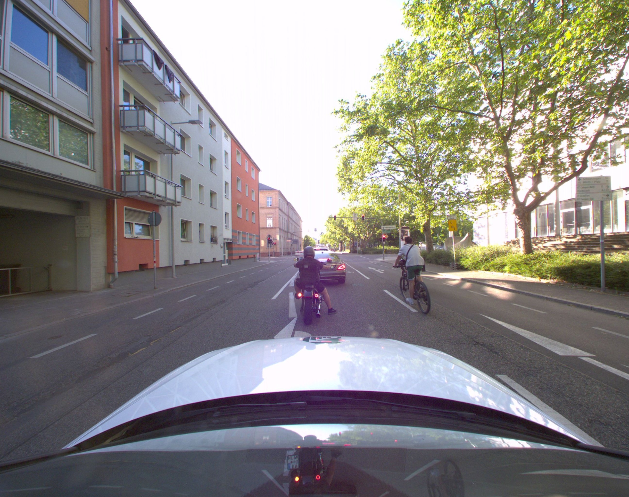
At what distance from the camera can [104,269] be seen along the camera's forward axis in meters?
9.38

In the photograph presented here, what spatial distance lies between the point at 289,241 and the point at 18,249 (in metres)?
52.1

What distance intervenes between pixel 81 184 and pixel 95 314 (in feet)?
14.5

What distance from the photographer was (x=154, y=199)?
10456 mm

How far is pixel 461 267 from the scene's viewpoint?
14.5 meters

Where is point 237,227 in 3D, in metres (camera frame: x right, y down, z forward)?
(-8.18, -1.95, 23.78)

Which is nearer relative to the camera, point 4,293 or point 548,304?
point 548,304

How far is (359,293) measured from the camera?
312 inches

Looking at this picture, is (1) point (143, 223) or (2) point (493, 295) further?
(1) point (143, 223)

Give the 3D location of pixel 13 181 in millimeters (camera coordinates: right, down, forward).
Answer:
(-8661, -1825, 6675)

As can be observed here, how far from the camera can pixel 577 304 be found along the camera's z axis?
6.25 m

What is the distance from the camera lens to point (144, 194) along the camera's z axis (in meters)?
10.1

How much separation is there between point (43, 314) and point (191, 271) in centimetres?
955

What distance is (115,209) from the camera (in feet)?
31.4

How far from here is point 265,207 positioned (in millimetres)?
48640

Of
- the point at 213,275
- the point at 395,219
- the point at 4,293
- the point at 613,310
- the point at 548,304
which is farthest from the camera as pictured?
the point at 395,219

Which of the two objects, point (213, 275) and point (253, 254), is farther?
point (253, 254)

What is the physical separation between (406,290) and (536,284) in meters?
6.04

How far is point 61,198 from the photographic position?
835cm

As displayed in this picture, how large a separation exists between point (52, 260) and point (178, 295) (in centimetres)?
532

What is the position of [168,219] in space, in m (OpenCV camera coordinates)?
(-8.37, -1.50, 13.11)

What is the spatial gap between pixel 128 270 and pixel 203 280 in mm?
3149

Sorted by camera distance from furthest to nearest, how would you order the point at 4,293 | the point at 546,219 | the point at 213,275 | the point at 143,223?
the point at 546,219
the point at 213,275
the point at 143,223
the point at 4,293
